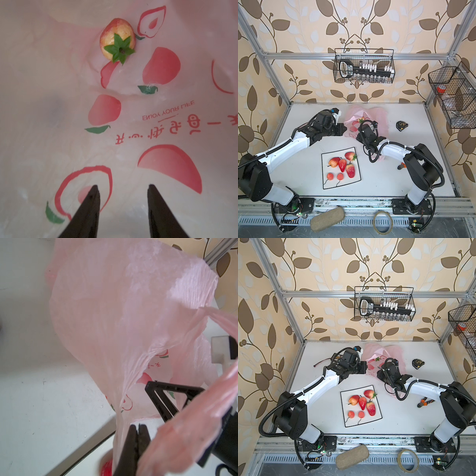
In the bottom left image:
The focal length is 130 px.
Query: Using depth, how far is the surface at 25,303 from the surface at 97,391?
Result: 0.200 m
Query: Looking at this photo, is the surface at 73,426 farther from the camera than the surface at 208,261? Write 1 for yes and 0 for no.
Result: 0
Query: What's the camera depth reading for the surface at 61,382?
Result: 0.256 m
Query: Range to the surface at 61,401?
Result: 0.248 m
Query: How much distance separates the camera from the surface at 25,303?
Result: 0.269 m
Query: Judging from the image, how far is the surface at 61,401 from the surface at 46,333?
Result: 0.119 m
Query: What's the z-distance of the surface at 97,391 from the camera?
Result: 0.271 m
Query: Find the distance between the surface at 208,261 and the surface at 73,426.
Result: 0.784 m
